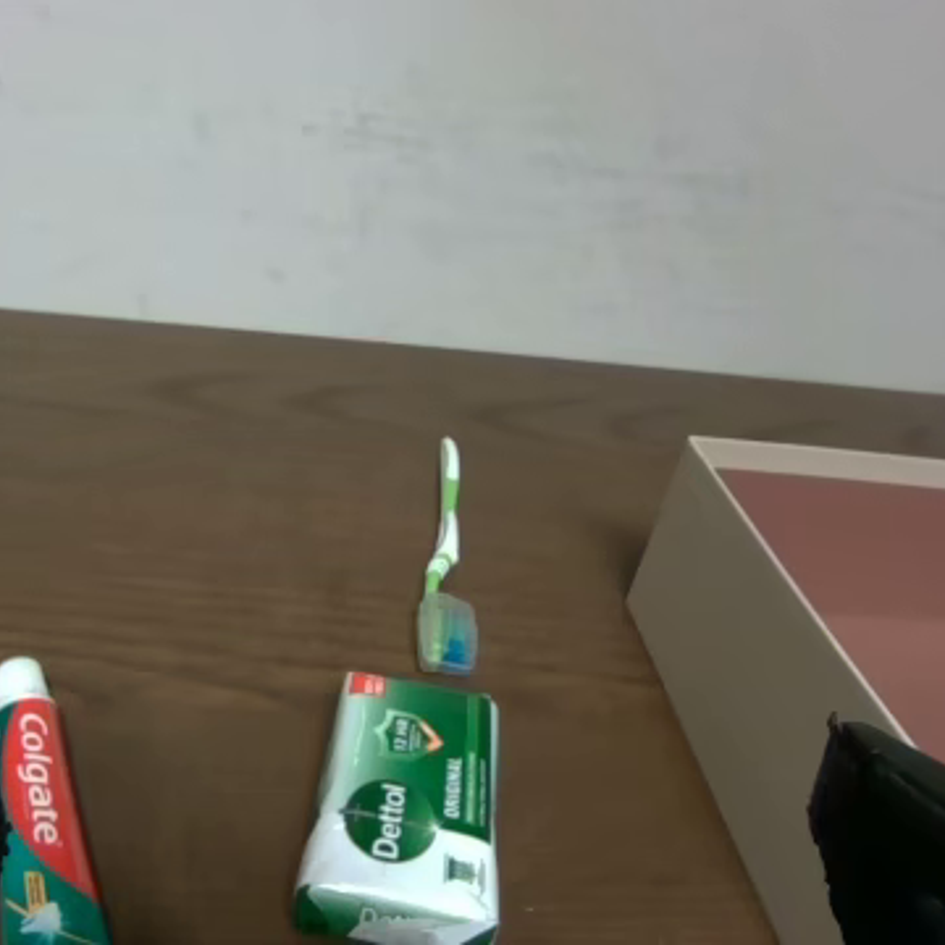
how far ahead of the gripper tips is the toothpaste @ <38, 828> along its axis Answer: 10.3 cm
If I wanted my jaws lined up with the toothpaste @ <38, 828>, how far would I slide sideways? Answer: left 10.2 cm
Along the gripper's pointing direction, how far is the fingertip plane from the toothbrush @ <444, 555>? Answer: 28.0 cm
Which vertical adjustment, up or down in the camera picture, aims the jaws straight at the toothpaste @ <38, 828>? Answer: down
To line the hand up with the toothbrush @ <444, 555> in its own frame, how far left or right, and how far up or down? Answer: right 2.4 cm and down 14.3 cm
